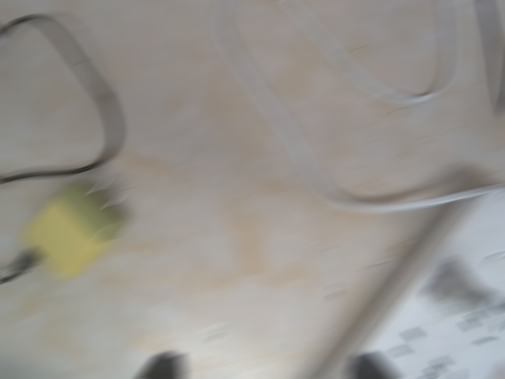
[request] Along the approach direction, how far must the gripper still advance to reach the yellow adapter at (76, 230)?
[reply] 9.8 cm
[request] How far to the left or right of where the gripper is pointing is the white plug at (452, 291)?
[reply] 11.9 cm to the right
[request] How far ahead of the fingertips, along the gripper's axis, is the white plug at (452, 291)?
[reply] 8.1 cm
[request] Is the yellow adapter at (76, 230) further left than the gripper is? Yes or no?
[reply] yes
